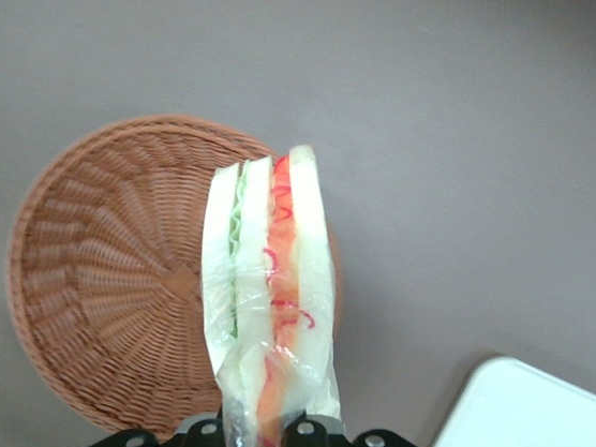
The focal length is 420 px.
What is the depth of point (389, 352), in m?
0.416
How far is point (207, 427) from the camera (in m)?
0.117
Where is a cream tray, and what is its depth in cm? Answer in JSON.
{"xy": [545, 440], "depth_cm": 42.1}
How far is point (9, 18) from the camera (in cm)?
38.4
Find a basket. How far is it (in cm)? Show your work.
Position in the image: (117, 291)
Opposite edges: (93, 422), (158, 117)
Apparent span = sqrt((158 - 93)**2 + (422 - 117)**2) = 312 px
Real span ~ 27.8 cm
Depth = focal length * real span / apparent span = 420 * 27.8 / 312 = 37.4 cm
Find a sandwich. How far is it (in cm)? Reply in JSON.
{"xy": [268, 311], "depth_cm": 13.9}
